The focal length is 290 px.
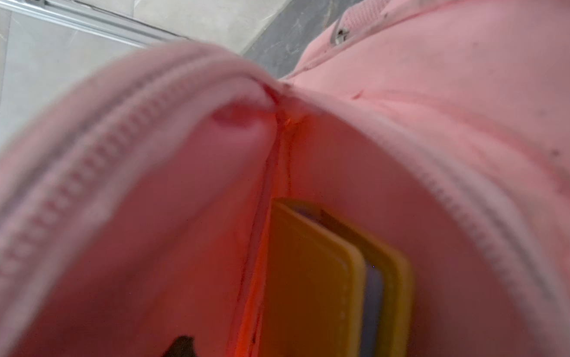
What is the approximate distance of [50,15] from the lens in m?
0.56

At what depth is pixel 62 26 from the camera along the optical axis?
572mm

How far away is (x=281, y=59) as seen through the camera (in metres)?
0.48

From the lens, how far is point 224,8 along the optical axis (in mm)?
551

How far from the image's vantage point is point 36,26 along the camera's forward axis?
1.814 feet

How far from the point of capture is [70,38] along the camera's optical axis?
57.9 cm

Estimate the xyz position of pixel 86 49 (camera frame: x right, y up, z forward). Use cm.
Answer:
(-41.0, 24.9, 59.2)

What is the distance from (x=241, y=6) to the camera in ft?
1.78

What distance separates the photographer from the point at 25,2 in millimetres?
524

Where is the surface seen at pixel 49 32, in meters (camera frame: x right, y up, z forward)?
(-0.463, 0.268, 0.562)

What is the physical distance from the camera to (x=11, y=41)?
1.749 feet

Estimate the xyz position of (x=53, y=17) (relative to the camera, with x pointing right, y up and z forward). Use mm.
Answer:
(-451, 294, 558)
